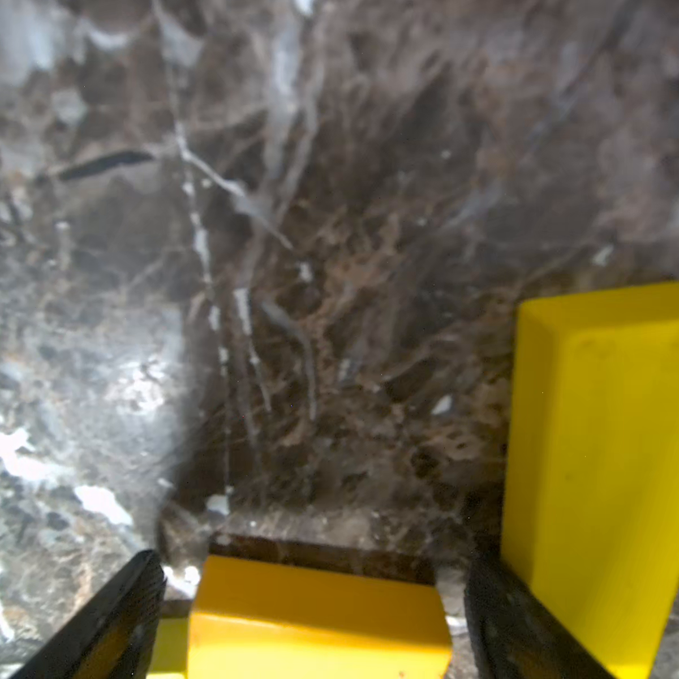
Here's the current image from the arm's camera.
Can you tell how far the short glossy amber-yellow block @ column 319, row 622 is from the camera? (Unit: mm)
85 millimetres

